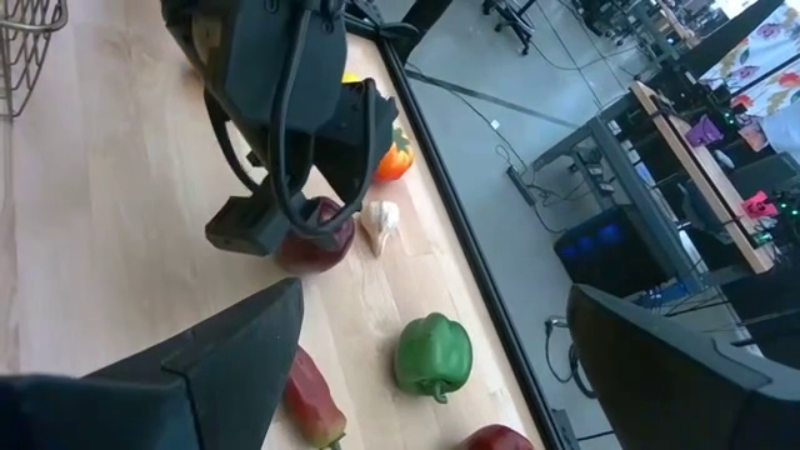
end effector to the red chili at x=318, y=416 axial (millimetres) = 164
approach-axis distance from the gripper tips to the green pepper at x=434, y=345 (millimetres) = 243
sideways and up-down end effector shift to the red chili at x=318, y=416 (millimetres; count right and up as positive) = -83, -212
